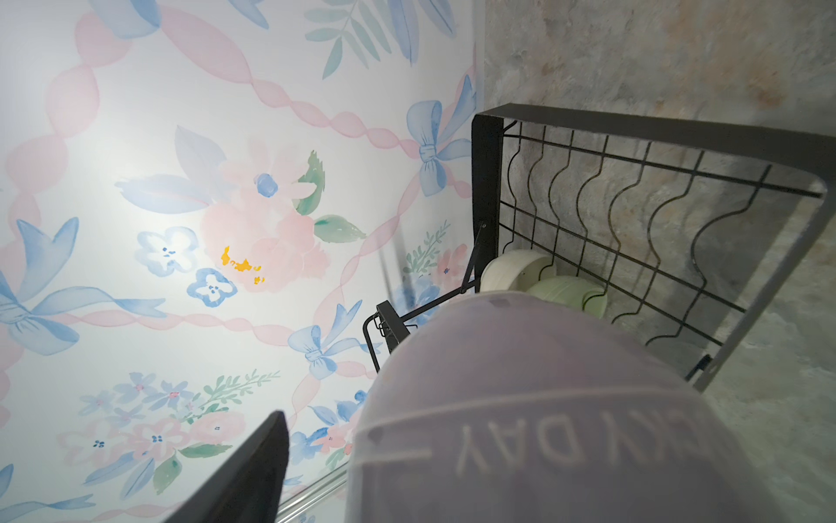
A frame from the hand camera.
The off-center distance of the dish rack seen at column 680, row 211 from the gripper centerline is 25.5 centimeters right.
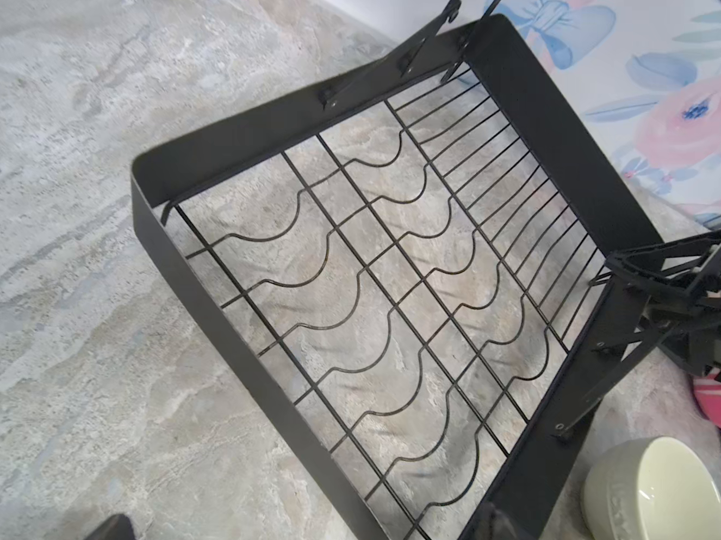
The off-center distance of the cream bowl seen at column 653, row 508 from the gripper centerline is 31.8 centimeters right.
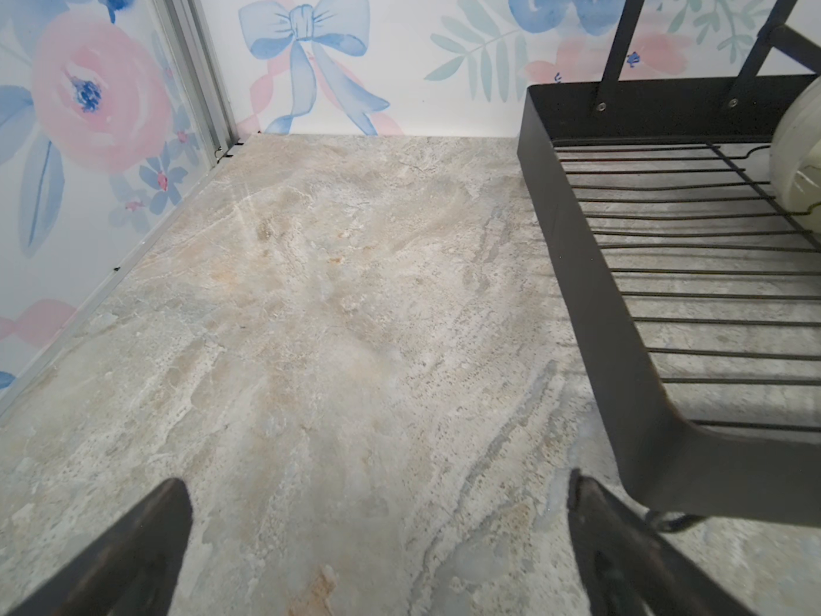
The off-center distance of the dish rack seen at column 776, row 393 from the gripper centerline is 19.0 centimeters right.
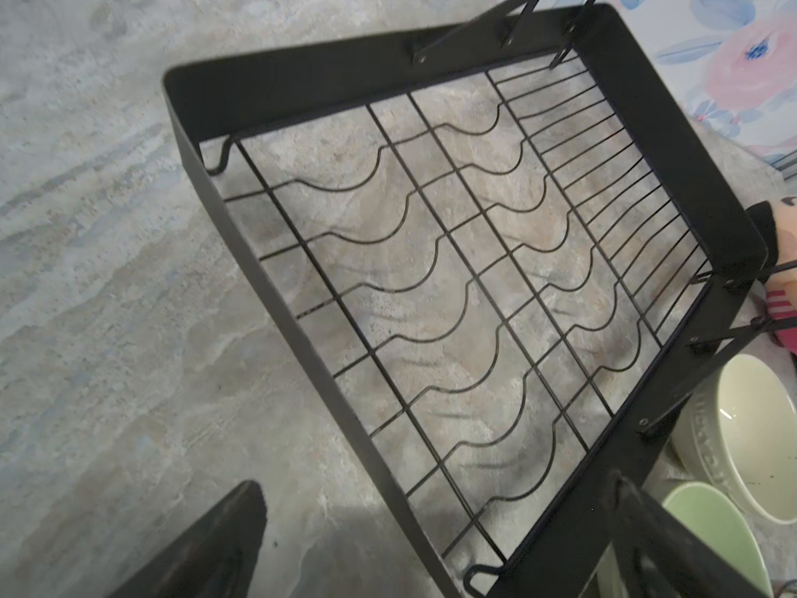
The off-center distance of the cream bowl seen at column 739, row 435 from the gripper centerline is 26.0 centimeters right.
